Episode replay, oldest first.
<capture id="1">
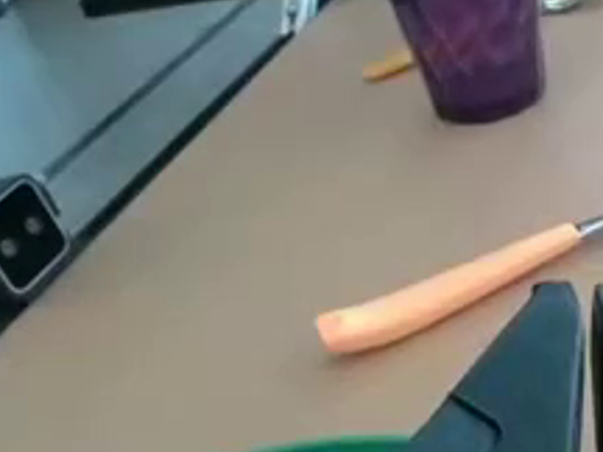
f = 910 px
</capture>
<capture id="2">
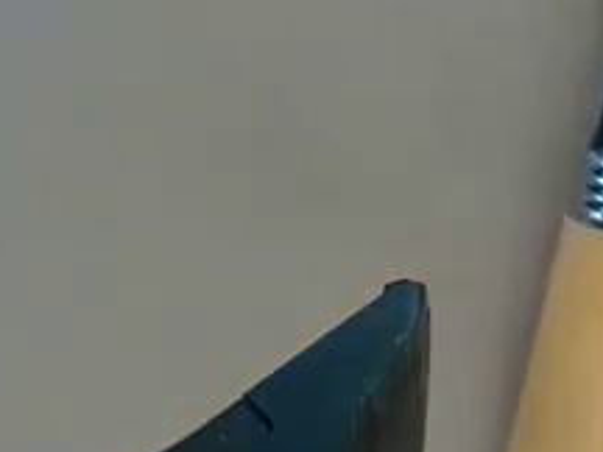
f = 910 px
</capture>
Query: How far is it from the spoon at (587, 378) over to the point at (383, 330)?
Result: 0.041 meters.
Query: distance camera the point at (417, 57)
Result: 0.122 meters.
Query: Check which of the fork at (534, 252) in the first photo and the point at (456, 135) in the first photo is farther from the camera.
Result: The point at (456, 135) in the first photo.
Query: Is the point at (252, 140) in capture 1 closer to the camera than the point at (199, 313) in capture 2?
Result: No.
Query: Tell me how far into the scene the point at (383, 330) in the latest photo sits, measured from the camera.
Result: 0.091 meters.
